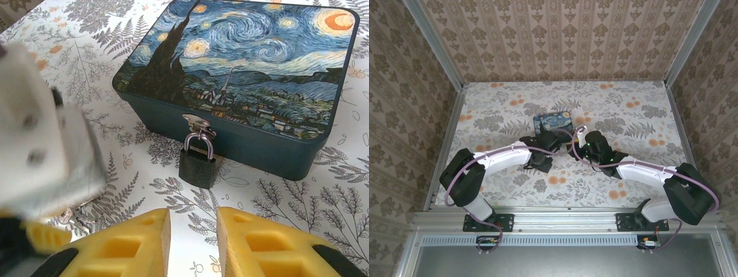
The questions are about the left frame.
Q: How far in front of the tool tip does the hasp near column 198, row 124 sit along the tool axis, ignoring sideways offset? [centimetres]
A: 10.2
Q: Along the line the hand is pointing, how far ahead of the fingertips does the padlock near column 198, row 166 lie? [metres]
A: 0.103
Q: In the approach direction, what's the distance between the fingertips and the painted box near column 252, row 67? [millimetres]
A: 115
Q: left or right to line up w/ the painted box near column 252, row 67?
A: right
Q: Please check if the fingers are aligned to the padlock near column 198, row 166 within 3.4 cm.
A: no
